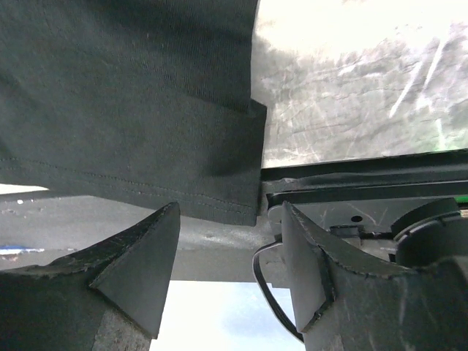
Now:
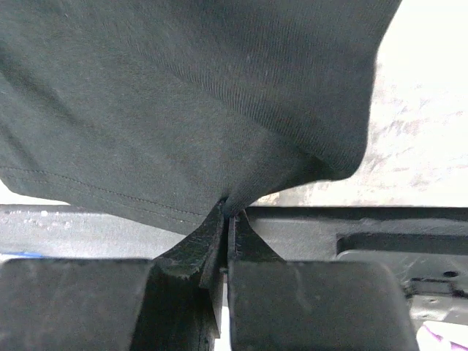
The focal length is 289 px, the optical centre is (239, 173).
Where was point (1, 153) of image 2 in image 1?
out of view
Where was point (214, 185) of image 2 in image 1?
[158, 158]
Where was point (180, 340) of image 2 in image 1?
on the gripper
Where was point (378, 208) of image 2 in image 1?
[293, 168]
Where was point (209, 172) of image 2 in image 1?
[152, 147]
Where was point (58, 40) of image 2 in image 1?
[12, 38]
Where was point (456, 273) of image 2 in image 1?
[361, 217]
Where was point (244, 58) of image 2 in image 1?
[157, 44]
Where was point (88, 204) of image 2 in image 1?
[56, 187]
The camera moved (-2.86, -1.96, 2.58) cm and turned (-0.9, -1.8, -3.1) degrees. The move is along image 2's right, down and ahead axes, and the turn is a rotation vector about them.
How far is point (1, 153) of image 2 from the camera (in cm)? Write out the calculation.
In image 1: out of view, so can't triangulate
Estimated depth ≈ 16.5 cm
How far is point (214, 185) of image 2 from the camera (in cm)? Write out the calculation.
In image 1: (158, 158)
Lens distortion: small
Without the rotation = (158, 158) rotated by (0.9, 1.8, 3.1) degrees = (169, 150)
Shift in x = 169 - 214 = -45 px
Pixels from centre = 169 - 239 = -70 px
Depth = (focal length * move right - pixels from centre * move ahead) / shift = (289 * (-2.86) - (-70) * 2.58) / (-45) = (-826.54 - (-180.6)) / (-45) = -645.94 / (-45) = 14.4 cm
